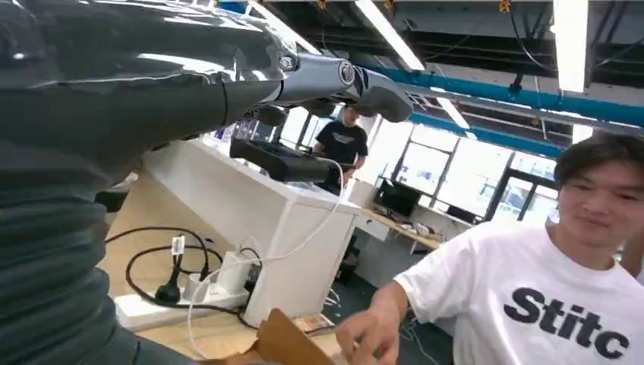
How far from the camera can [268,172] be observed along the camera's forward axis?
1.817ft

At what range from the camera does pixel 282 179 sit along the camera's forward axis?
0.535 metres

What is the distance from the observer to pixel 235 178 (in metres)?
0.800
